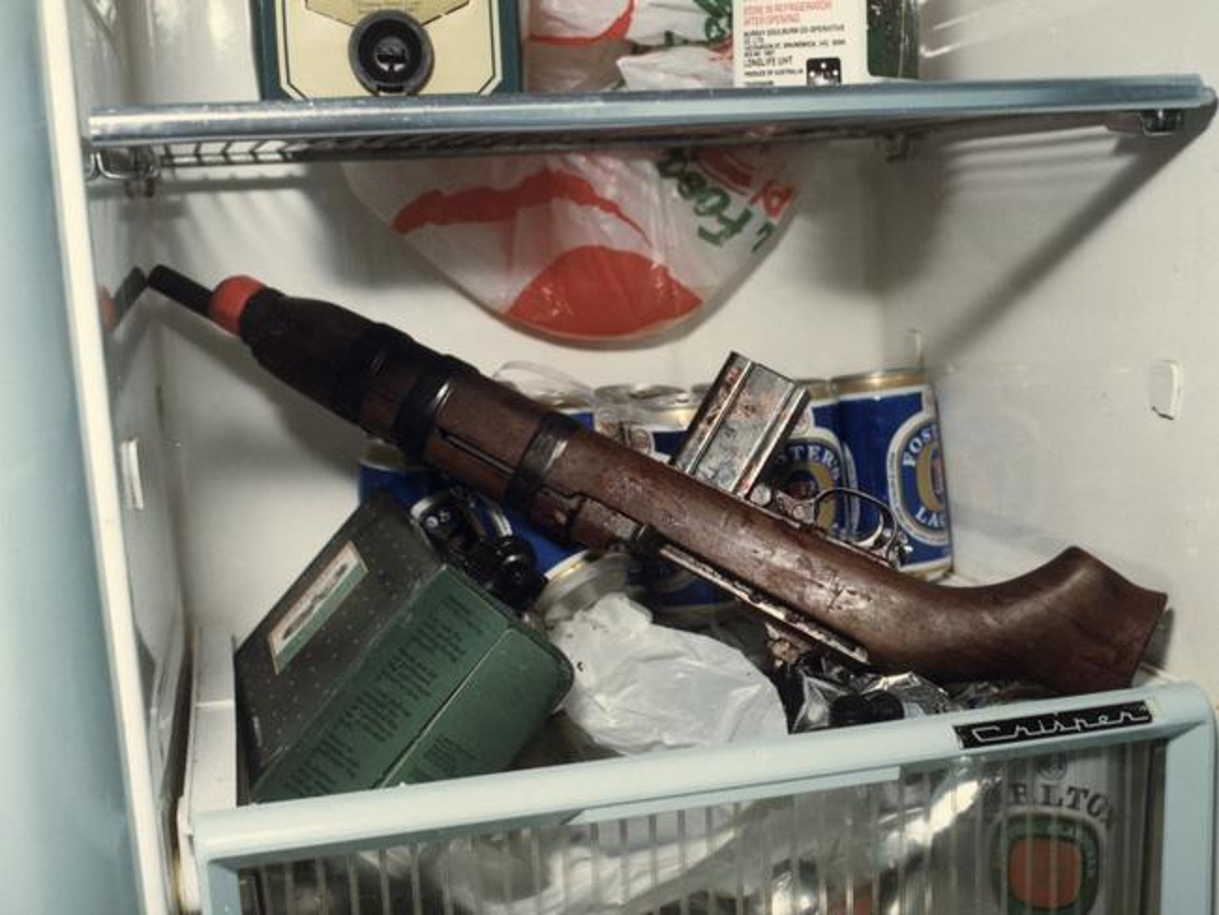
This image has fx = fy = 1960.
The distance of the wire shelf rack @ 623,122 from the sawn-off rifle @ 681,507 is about 224 millimeters.
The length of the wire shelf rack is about 536 millimeters.
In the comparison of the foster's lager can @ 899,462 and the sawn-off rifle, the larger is the sawn-off rifle.
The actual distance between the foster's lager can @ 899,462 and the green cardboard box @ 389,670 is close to 380 millimeters.
